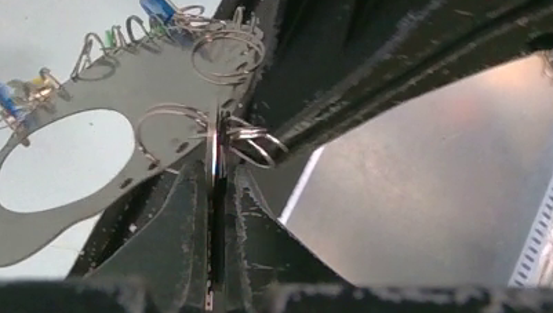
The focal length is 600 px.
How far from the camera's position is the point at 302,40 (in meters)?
0.164

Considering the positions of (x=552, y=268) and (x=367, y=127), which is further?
(x=552, y=268)

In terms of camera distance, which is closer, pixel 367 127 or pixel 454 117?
pixel 367 127

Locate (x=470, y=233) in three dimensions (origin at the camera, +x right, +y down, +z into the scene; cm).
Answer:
(21.4, 8.4, 69.1)

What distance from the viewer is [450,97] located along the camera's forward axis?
25.18 inches

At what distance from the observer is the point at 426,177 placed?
25.05 inches

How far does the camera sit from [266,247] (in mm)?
90

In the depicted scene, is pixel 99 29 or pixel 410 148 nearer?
pixel 99 29

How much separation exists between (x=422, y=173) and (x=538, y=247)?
0.235m

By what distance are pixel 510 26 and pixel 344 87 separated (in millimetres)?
43

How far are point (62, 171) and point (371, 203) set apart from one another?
0.305m

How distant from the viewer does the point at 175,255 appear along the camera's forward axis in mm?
86

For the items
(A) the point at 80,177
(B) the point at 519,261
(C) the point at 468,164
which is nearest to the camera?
(A) the point at 80,177

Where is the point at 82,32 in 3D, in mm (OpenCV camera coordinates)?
(-139, -89, 408)

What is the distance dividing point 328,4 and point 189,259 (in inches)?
4.01

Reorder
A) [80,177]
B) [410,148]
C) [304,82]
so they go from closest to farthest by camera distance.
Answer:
1. [304,82]
2. [80,177]
3. [410,148]

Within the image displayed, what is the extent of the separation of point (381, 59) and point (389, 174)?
46.5 centimetres

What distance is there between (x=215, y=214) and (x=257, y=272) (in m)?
0.029

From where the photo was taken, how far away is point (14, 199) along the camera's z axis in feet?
1.310

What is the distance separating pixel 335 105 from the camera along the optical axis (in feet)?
0.506

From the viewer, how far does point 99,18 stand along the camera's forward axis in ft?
1.360

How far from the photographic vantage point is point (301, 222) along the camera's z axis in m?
0.547

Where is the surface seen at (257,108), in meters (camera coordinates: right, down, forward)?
(-0.006, -0.013, 0.163)
